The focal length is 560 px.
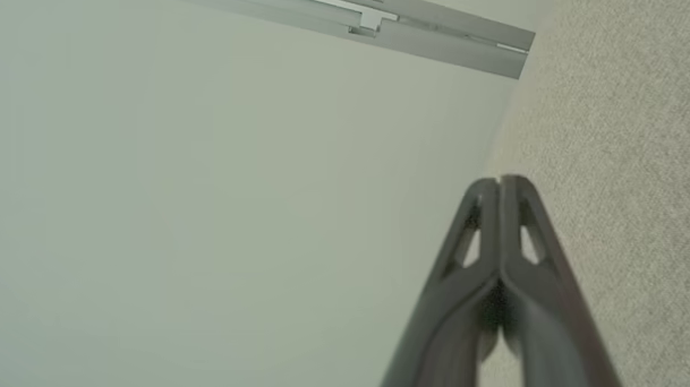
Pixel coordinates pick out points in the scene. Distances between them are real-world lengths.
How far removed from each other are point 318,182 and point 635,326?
0.609 metres

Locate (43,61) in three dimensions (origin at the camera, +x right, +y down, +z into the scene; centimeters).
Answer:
(-34.9, -15.8, 73.1)

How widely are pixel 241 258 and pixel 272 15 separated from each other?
14.85 inches

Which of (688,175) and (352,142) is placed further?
(352,142)

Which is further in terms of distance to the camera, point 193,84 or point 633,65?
point 193,84

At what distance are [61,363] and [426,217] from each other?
0.668 m

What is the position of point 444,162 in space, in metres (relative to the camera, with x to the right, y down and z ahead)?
(0.136, -0.042, 0.760)

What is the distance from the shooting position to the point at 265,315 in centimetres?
95.0

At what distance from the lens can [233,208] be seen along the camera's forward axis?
83.3cm

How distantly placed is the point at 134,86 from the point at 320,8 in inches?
9.91

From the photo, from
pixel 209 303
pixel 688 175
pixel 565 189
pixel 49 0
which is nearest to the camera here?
pixel 688 175

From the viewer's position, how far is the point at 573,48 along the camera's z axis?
296 mm

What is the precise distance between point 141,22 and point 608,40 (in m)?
0.578

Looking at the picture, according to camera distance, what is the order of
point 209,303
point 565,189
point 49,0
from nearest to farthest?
point 565,189
point 49,0
point 209,303

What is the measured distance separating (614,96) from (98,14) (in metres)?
0.624

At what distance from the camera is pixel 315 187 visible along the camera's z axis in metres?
0.798

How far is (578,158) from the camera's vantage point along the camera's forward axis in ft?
0.879

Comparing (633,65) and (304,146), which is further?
(304,146)

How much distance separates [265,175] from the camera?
796 millimetres

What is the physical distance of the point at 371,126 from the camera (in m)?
0.736

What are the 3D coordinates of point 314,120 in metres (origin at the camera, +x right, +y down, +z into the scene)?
(-0.038, -0.094, 0.740)

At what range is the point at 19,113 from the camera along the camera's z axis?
2.543 ft

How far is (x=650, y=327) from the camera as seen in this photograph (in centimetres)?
19.6
